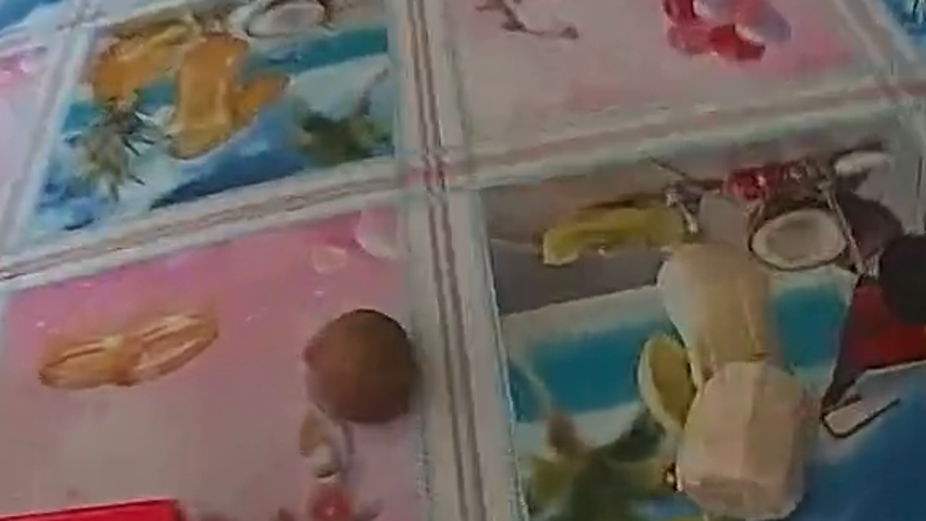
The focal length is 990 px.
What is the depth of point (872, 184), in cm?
24.3
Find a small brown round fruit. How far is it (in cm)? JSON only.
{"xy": [363, 373], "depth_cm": 21.8}
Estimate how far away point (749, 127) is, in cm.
26.3
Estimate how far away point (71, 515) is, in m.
0.19
